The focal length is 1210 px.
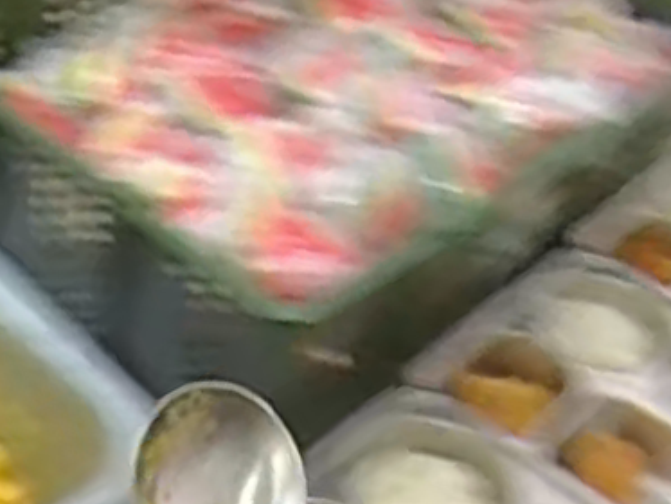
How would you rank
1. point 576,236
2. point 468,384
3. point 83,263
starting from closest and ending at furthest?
1. point 83,263
2. point 468,384
3. point 576,236

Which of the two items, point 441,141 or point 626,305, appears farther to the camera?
point 626,305

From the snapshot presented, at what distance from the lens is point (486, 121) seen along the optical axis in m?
0.801

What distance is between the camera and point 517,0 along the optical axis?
3.238ft

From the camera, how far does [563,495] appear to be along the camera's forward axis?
2.280ft

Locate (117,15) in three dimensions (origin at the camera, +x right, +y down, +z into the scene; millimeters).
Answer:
(-160, -174, 884)

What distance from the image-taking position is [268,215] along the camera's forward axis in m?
0.700

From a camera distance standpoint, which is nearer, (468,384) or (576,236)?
(468,384)

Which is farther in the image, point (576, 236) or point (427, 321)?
point (576, 236)

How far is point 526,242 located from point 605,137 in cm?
9.4

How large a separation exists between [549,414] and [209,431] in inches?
14.72

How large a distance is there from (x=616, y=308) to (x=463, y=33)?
0.805ft

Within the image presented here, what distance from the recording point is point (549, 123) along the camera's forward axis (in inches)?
32.43

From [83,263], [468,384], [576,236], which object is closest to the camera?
[83,263]

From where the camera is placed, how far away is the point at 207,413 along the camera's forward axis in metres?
0.449

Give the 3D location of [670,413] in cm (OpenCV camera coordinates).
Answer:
(20.1, 9.7, 75.5)

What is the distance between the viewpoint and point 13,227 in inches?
29.12

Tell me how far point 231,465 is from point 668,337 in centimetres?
46.7

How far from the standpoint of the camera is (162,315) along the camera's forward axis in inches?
29.31

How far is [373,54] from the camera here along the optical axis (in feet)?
3.000

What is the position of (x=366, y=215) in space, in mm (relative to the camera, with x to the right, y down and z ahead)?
(17, -21, 697)

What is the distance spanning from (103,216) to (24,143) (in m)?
0.065

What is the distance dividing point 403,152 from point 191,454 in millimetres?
348
